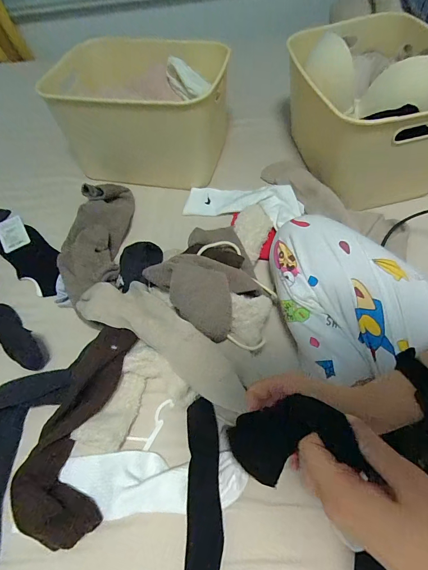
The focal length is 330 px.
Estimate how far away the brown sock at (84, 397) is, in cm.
44.9
